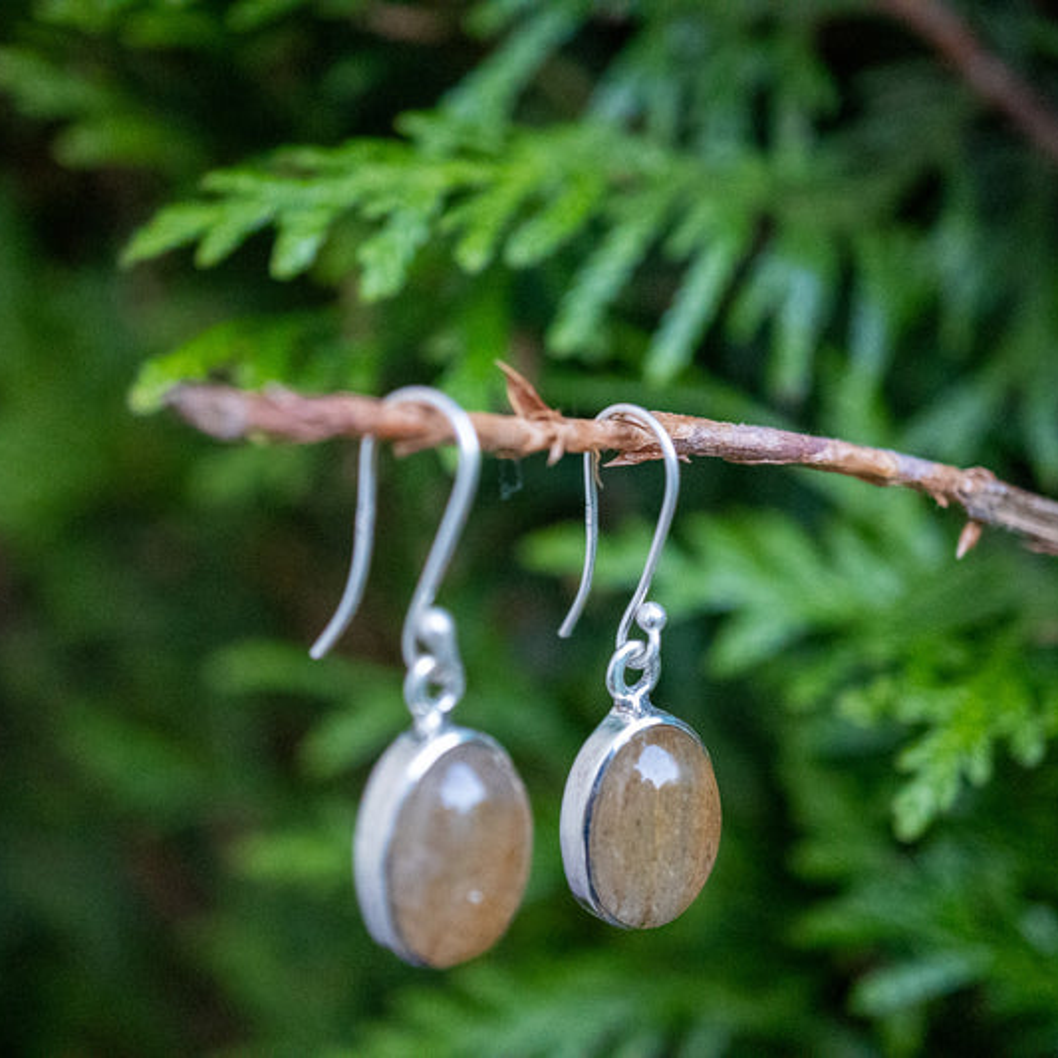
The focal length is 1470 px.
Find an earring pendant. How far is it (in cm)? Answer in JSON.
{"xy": [638, 810], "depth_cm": 10.1}
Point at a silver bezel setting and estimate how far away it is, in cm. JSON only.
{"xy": [386, 818], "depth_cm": 9.9}
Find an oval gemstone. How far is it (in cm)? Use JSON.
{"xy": [459, 856], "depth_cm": 10.2}
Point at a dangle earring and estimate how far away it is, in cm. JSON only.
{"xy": [433, 763], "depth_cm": 10.1}
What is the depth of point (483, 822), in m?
0.103
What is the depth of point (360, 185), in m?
0.126
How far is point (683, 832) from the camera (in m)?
0.103
